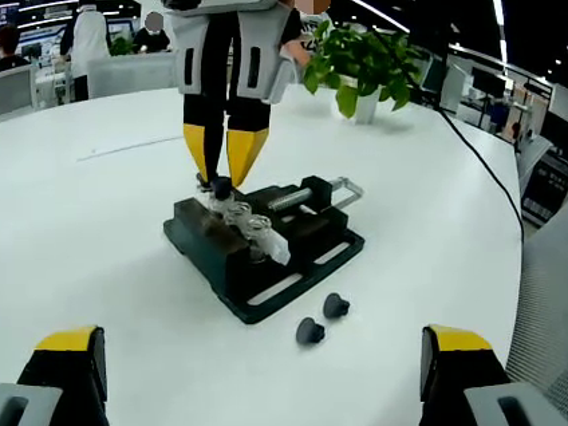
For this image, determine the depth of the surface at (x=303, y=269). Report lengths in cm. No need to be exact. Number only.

23

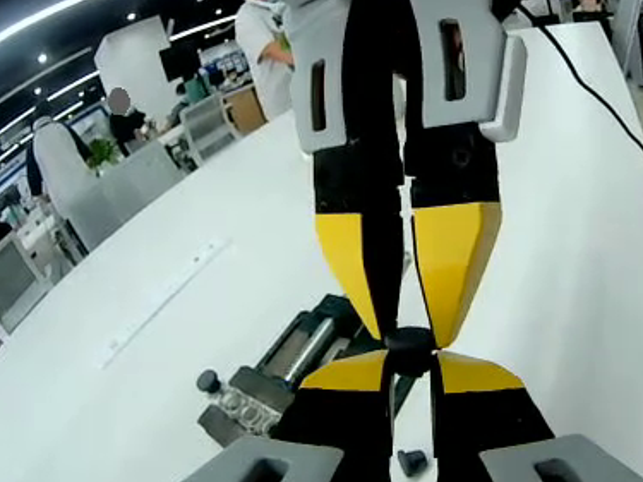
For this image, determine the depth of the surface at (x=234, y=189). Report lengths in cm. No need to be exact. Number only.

79

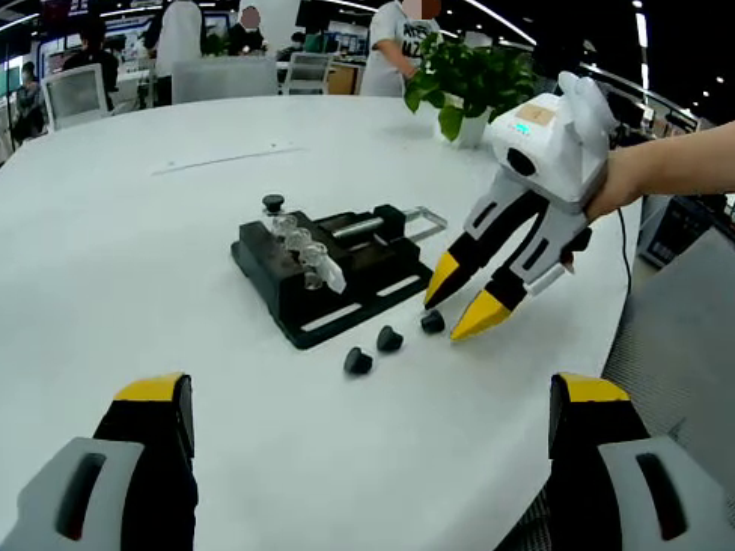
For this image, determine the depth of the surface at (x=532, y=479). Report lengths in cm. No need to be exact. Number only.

15

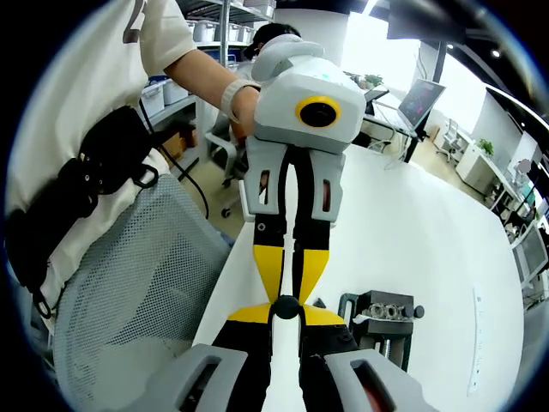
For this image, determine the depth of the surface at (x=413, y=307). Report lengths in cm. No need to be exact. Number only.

18

